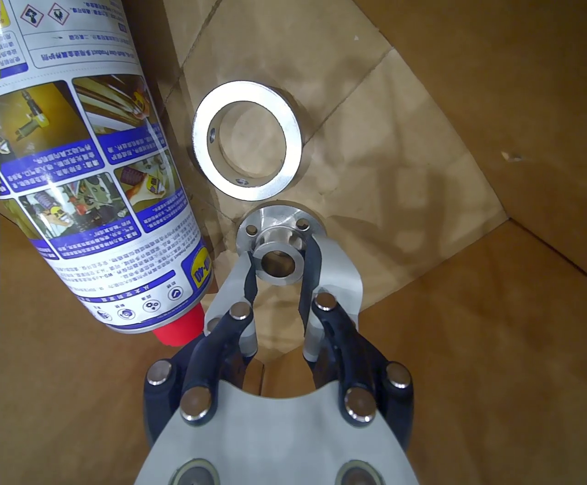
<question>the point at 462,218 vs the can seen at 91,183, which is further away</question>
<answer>The point at 462,218.</answer>
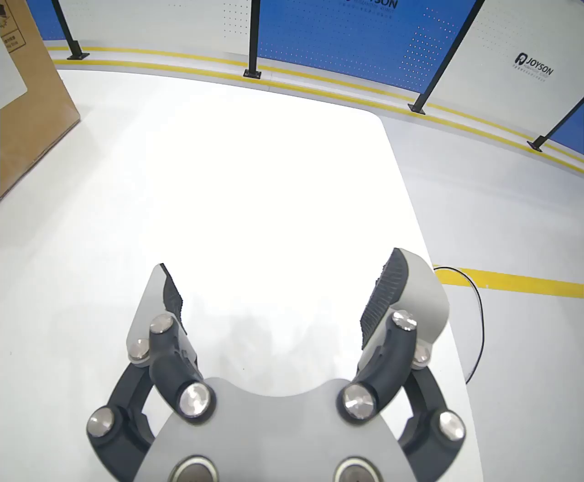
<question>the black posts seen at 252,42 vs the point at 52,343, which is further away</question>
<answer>The black posts seen at 252,42.</answer>
